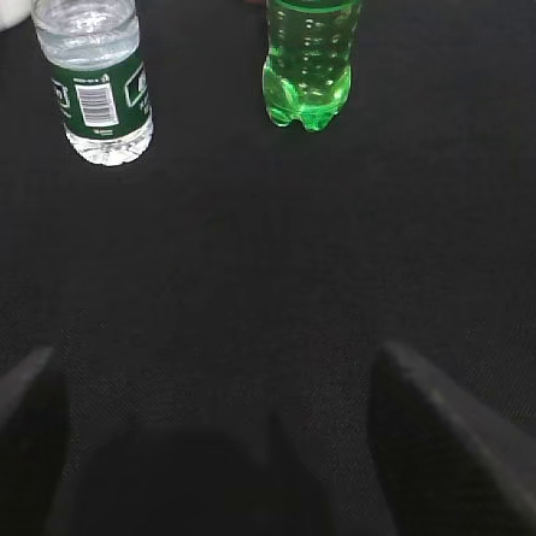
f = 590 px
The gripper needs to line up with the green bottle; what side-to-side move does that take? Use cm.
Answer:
right by 6.2 cm
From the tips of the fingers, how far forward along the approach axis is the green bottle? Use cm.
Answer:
28.5 cm
